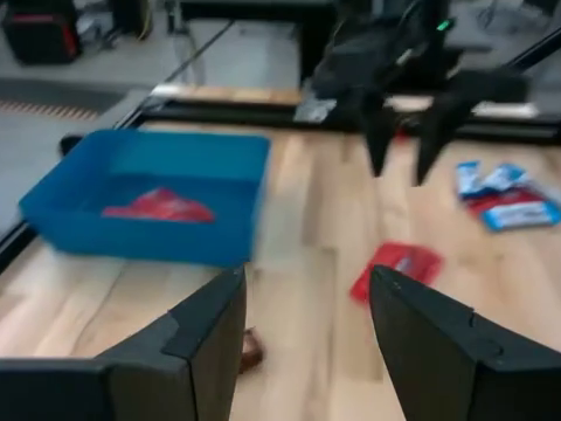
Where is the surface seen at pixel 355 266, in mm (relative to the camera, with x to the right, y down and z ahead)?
(82, 60, 413)

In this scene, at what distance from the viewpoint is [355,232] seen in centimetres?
45.5

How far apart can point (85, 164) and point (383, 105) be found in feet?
1.260

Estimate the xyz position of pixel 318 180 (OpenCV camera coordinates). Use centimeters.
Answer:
(5.4, -4.2, 54.0)

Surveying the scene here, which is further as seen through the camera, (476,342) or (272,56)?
(272,56)

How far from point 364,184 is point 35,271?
1.374 feet

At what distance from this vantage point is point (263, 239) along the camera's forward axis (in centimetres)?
44.6

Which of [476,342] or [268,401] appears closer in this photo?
[476,342]

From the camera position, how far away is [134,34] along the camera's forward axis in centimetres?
396.7

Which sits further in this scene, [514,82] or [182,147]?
[182,147]

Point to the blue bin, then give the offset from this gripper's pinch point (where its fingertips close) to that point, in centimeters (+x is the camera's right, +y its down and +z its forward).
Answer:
(150,200), offset (-17.5, -3.3, 37.0)

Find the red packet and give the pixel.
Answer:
[397, 266]

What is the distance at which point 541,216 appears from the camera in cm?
46.1

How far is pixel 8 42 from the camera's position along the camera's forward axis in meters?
3.351

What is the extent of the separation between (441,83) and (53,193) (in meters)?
0.430

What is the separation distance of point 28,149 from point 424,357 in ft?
9.147

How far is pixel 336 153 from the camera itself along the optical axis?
598 millimetres

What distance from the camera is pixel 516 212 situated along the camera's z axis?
1.532 ft

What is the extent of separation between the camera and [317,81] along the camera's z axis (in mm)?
383
